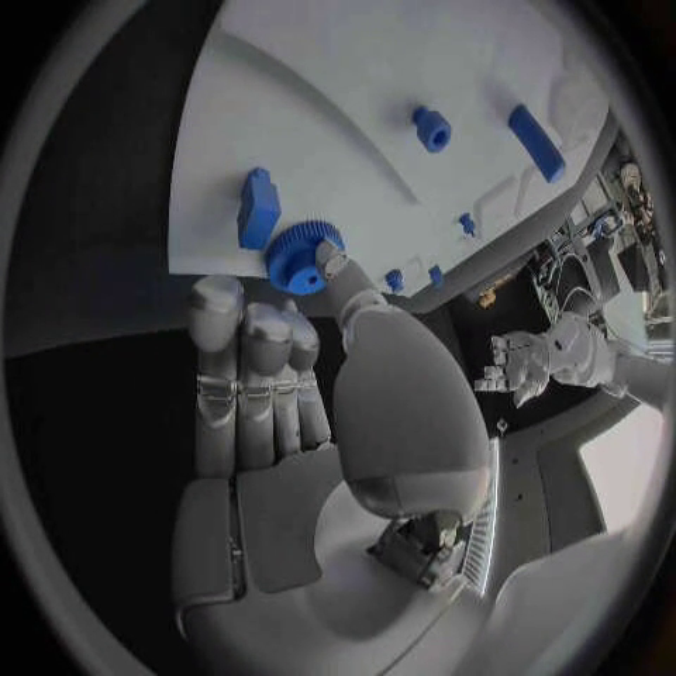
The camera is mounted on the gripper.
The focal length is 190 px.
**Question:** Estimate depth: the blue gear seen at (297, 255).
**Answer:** About 4.8 in

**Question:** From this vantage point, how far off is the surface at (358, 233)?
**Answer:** About 5.6 in

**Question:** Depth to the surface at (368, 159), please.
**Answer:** About 3.4 in

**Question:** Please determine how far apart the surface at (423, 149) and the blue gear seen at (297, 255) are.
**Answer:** About 3.6 in

